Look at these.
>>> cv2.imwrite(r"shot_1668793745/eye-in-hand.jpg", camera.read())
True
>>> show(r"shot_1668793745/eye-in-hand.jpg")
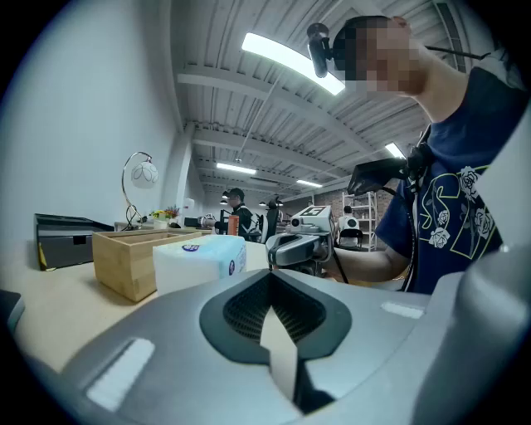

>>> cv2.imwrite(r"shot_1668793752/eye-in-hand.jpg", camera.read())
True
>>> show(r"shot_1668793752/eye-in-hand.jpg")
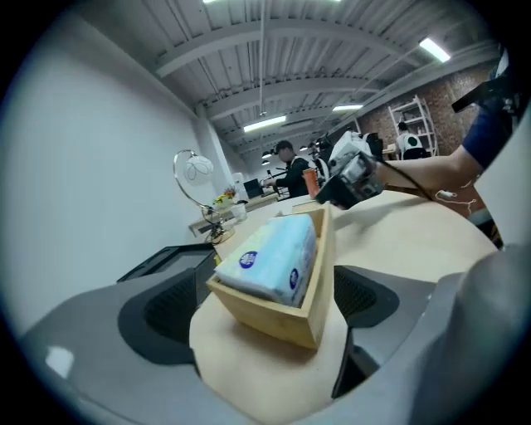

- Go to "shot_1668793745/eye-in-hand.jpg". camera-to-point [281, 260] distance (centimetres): 15
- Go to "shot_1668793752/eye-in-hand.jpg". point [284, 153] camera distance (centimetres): 134
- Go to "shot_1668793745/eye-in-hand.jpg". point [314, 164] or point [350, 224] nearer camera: point [350, 224]
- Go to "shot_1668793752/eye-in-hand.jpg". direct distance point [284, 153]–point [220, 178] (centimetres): 143
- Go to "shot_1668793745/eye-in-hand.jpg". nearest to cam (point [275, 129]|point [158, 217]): point [158, 217]
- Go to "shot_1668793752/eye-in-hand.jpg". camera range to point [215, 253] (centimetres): 24
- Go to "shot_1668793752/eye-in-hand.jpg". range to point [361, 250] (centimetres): 19
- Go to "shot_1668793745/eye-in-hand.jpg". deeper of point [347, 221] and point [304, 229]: point [347, 221]
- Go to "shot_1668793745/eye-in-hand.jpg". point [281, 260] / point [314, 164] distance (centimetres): 420
